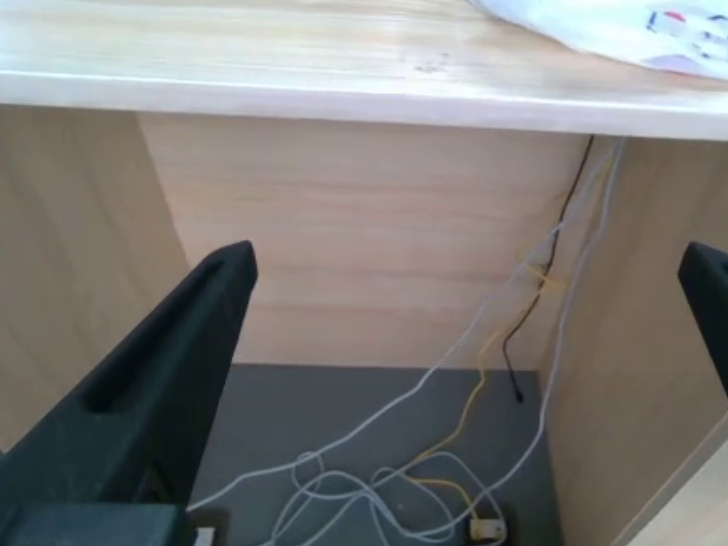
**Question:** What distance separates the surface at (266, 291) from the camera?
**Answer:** approx. 110.7 cm

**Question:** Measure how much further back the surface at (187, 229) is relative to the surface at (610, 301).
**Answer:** approx. 19.7 cm

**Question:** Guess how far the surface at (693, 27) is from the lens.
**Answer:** approx. 28.0 cm

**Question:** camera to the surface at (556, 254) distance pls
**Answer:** approx. 95.1 cm

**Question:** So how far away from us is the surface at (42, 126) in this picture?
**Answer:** approx. 66.3 cm

